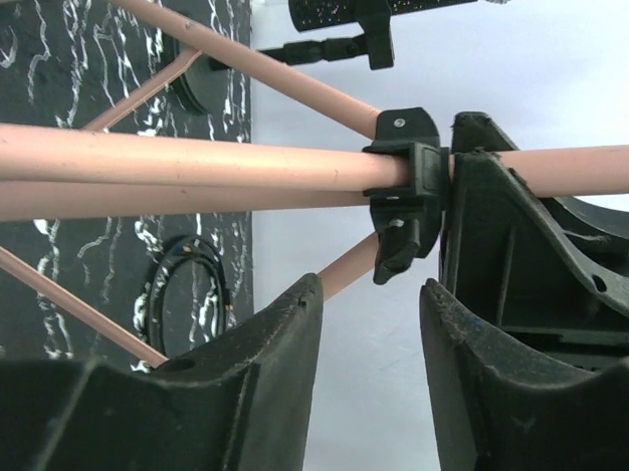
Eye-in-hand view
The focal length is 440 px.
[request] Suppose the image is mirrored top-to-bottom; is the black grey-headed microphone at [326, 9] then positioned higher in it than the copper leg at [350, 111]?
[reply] No
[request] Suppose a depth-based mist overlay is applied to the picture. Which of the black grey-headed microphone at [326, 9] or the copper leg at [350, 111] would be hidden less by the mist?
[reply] The copper leg
